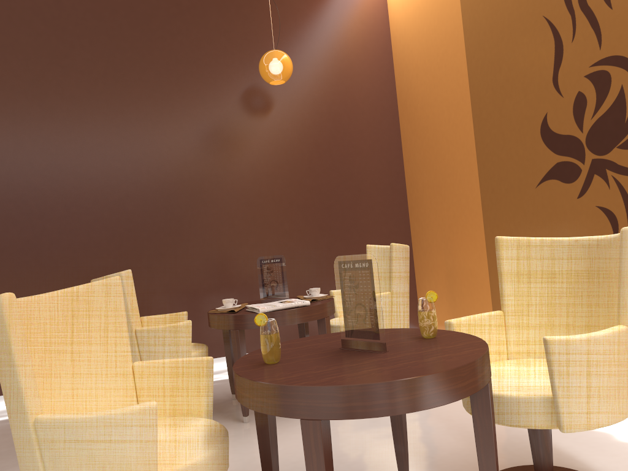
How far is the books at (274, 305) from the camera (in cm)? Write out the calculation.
Endpoints: (246, 310), (309, 301)
True span ≈ 41.0 cm
Apparent span = sqrt((309 - 246)^2 + (310 - 301)^2) = 64 px
Focal length ≈ 540 px
Distance = focal length * true span / apparent span = 540 * 41.0 / 64 = 345.9 cm
